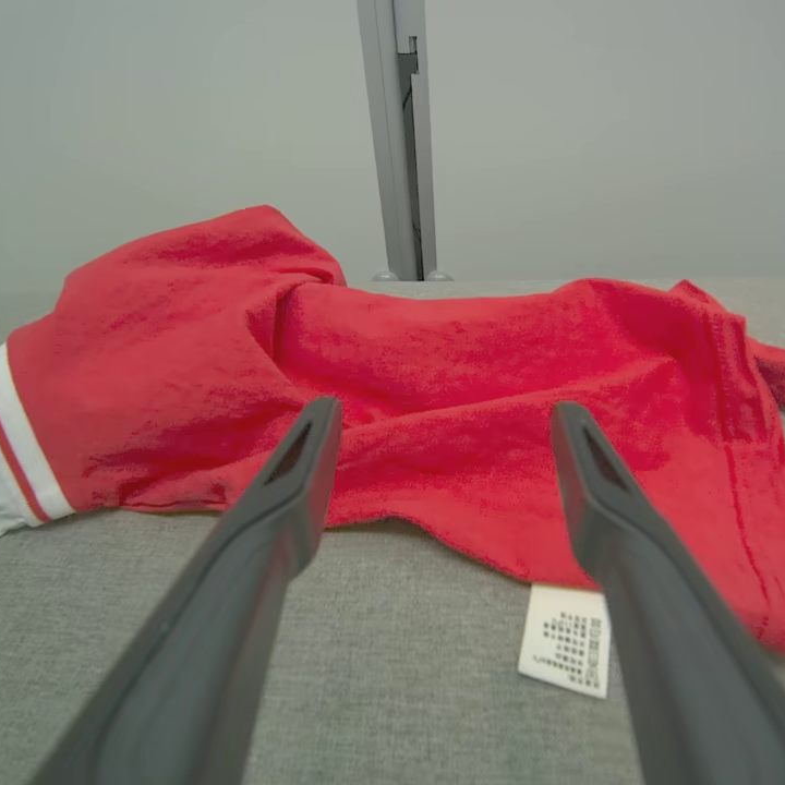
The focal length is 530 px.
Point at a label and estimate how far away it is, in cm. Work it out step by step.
Pixel: (565, 640)
Opposite edges: (561, 687), (578, 589)
Span in pixels = sqrt((578 - 561)^2 + (687 - 589)^2) = 99 px
Actual span: about 2.9 cm
Depth = focal length * actual span / span in pixels = 530 * 2.9 / 99 = 15.5 cm
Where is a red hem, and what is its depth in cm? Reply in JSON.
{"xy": [763, 487], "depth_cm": 19.7}
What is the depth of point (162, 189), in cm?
64.2
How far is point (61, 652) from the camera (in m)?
0.16
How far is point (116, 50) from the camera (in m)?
0.56
